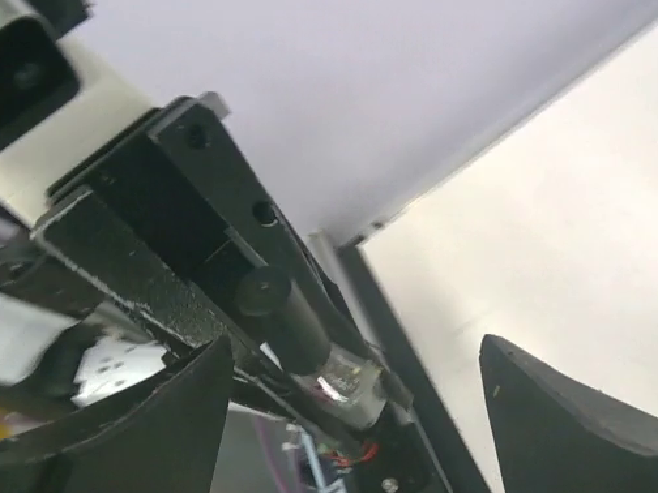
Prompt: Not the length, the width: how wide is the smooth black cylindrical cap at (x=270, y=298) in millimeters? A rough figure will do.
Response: approximately 15 mm

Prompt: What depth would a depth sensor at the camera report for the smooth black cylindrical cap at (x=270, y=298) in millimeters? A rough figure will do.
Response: approximately 131 mm

